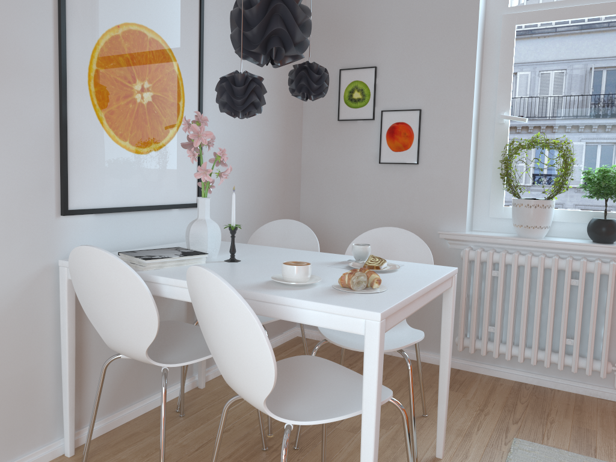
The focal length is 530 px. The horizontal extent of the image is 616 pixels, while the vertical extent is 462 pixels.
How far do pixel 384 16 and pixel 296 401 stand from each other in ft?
8.13

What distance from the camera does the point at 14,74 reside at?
5.97ft

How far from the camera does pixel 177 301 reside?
2613 millimetres

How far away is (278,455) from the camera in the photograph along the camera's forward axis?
2.11 meters

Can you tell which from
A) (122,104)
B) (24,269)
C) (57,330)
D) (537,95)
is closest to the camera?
(24,269)

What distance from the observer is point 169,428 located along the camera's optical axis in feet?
7.58

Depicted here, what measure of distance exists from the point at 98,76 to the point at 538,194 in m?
2.38

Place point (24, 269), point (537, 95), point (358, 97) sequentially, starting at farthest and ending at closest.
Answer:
1. point (358, 97)
2. point (537, 95)
3. point (24, 269)

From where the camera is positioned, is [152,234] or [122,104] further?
[152,234]

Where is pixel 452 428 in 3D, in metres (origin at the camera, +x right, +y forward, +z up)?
(0.72, 2.39, -0.91)

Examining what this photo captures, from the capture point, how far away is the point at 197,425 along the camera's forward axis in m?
2.35

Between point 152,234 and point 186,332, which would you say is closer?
point 186,332

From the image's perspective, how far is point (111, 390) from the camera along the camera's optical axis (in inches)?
90.3

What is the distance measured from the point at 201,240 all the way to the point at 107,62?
814 mm

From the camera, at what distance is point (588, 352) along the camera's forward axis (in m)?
2.68

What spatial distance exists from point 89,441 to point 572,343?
7.64 feet

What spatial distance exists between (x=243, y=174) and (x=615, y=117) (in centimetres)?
201

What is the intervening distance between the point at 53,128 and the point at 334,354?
2.12m

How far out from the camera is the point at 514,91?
3.04 m

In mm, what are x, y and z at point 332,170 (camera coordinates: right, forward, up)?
(266, 3468, 355)

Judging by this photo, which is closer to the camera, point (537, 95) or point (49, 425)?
point (49, 425)

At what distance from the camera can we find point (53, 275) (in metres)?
2.01

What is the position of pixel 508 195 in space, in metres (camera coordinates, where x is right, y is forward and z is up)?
(1.26, 3.10, 0.17)
